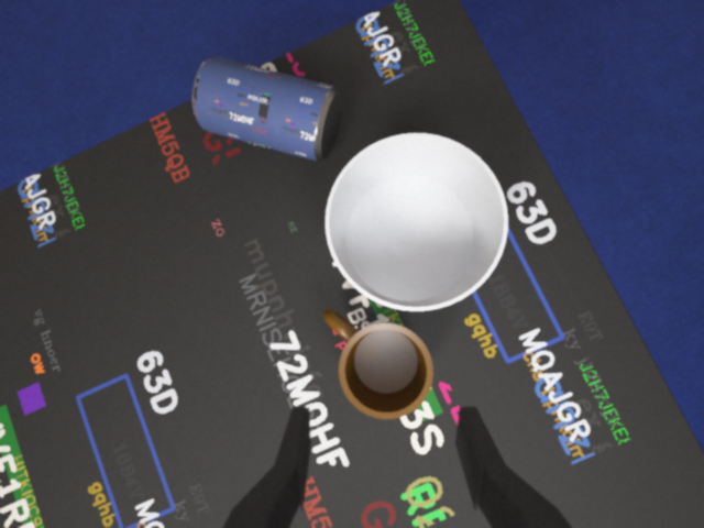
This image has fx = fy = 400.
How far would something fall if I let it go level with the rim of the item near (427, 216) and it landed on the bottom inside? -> 7.8 centimetres
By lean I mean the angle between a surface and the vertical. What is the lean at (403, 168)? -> 7 degrees
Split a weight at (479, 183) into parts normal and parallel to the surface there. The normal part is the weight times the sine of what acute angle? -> 2 degrees
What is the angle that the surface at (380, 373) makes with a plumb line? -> 90 degrees
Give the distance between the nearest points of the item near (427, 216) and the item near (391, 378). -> 1.2 centimetres
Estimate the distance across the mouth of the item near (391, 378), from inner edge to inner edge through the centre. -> 6.3 centimetres
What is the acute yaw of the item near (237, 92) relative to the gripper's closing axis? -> 17 degrees
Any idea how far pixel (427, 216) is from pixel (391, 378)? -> 15.3 centimetres
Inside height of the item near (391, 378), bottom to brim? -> 5.6 centimetres
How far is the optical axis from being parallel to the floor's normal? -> 8 degrees
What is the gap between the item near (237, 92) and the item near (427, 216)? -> 3.9 centimetres
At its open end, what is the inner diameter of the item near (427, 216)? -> 12.9 centimetres
